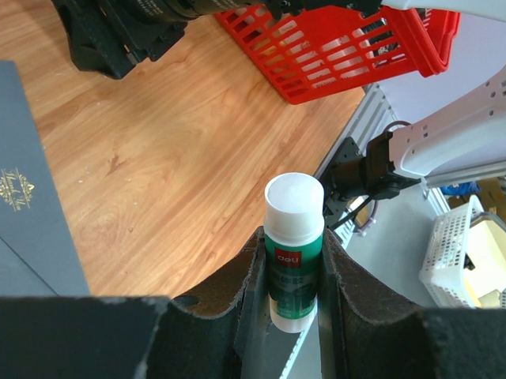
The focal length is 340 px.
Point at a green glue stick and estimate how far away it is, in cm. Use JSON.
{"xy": [294, 191], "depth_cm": 10.1}
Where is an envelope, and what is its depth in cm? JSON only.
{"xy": [17, 260], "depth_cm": 27.5}
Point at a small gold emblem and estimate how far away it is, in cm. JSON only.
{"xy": [15, 189], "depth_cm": 28.1}
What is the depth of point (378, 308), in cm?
6.9
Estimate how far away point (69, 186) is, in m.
0.312
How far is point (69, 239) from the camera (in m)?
0.303
